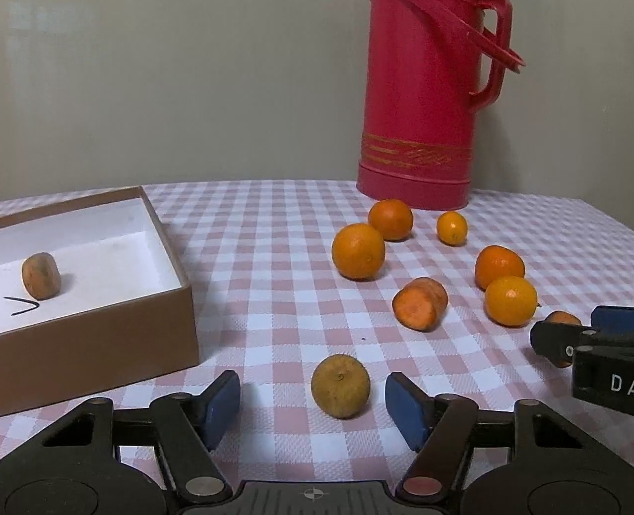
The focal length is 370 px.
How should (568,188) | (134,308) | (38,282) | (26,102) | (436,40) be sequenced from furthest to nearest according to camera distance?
(568,188), (26,102), (436,40), (38,282), (134,308)

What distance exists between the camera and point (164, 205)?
0.410 m

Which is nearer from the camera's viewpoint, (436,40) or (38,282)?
(38,282)

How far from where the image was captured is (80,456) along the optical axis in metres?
0.058

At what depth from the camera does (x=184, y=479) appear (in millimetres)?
59

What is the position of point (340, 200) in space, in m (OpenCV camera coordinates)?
(0.029, -0.070, 0.448)

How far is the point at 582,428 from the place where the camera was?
14.0cm

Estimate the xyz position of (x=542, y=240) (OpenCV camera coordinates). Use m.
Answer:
(0.263, -0.025, 0.376)

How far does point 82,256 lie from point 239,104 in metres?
0.331

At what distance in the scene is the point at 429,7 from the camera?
315 millimetres

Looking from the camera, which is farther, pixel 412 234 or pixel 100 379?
pixel 412 234

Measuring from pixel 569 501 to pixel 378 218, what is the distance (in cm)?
29.8

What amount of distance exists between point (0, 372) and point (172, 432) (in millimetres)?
117

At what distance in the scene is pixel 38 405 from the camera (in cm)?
13.4

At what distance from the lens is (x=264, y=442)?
5.46 inches

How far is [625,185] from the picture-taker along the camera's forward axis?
0.614 metres

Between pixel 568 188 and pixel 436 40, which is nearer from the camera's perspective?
pixel 436 40

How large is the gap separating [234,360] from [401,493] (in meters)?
0.141

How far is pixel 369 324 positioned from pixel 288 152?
388 mm

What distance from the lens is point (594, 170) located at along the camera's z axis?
1.953 ft

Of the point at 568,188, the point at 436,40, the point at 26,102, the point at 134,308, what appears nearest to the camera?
the point at 134,308

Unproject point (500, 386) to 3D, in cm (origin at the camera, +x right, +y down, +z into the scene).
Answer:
(9.8, 6.7, 17.1)

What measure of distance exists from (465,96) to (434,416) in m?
0.395
